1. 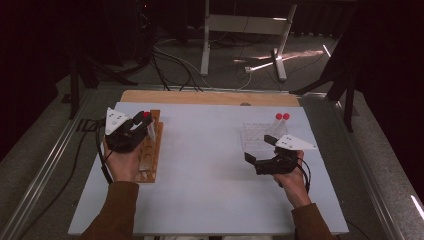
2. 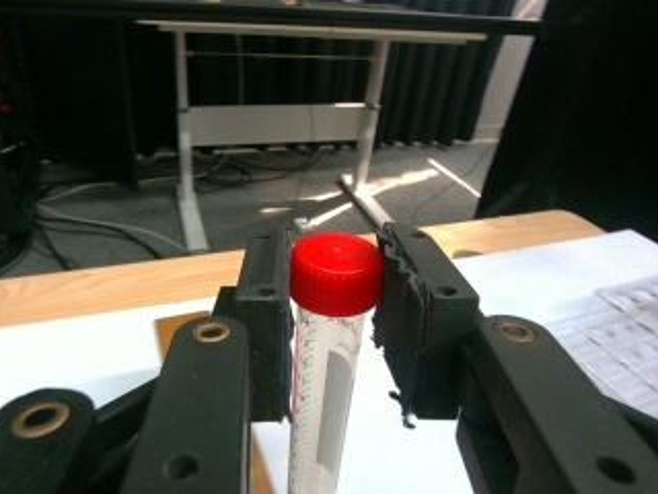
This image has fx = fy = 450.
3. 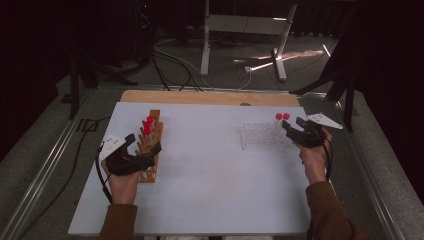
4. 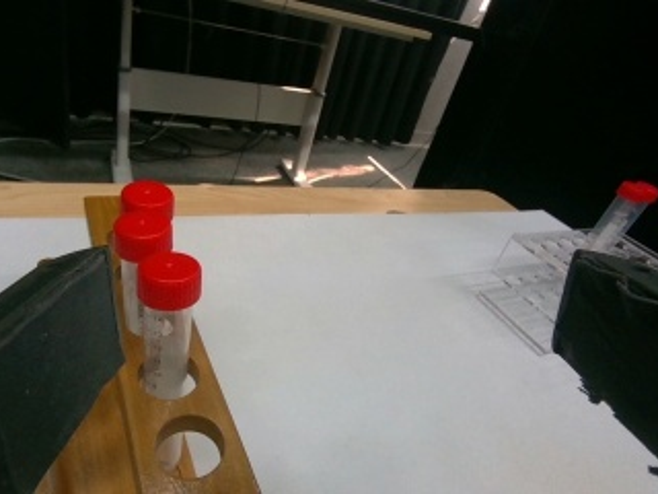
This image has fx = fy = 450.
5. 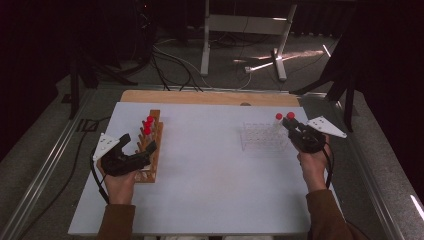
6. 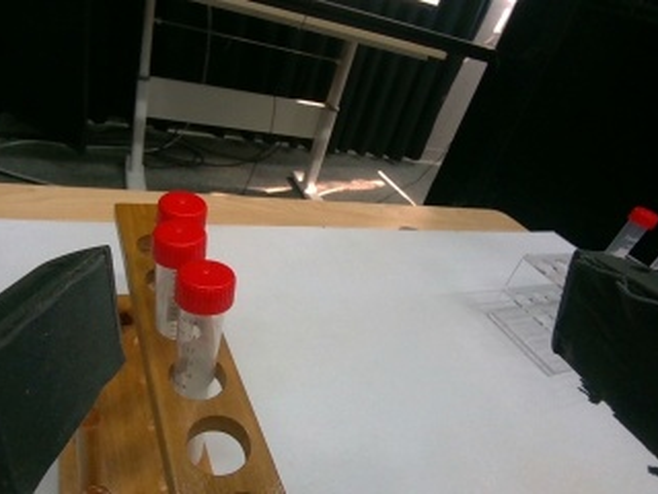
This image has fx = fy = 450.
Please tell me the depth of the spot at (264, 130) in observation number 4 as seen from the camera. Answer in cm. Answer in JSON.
{"result_cm": 237.1}
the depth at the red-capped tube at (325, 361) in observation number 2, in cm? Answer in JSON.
{"result_cm": 10.2}
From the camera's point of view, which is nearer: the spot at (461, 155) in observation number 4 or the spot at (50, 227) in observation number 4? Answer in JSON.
{"result": "spot at (50, 227) in observation number 4"}
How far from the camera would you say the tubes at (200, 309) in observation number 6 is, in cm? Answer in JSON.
{"result_cm": 14.9}
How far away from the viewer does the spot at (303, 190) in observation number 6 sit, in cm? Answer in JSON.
{"result_cm": 198.4}
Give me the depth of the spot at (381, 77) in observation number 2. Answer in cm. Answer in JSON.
{"result_cm": 173.3}
